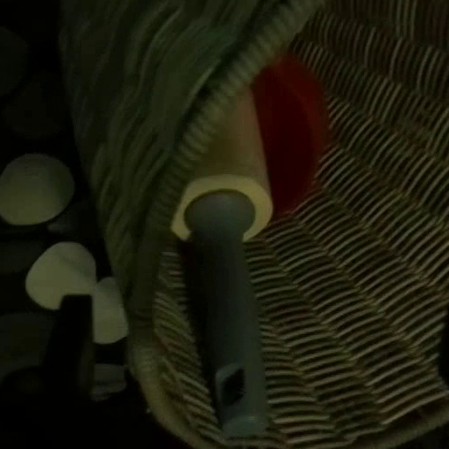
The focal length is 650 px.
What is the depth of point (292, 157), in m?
0.39
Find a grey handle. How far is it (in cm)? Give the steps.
Location: (222, 212)
Edge pixels: (218, 192), (235, 437)
Apparent span = √((235 - 218)² + (437 - 192)²) = 246 px
True span ≈ 12.8 cm
Depth = focal length · true span / apparent span = 650 · 12.8 / 246 = 33.8 cm
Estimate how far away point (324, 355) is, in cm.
37.0
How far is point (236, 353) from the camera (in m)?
0.31
